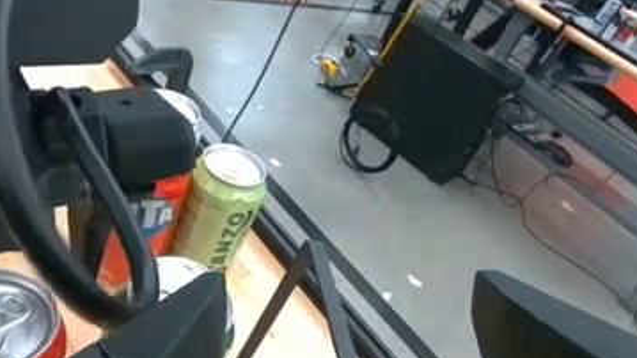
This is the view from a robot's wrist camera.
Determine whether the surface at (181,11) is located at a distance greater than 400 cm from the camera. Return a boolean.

False

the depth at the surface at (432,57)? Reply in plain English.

From the lens, the surface at (432,57) is about 247 cm away.

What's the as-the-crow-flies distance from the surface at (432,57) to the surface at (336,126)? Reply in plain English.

Between the surface at (432,57) and the surface at (336,126), the distance is 54 cm.

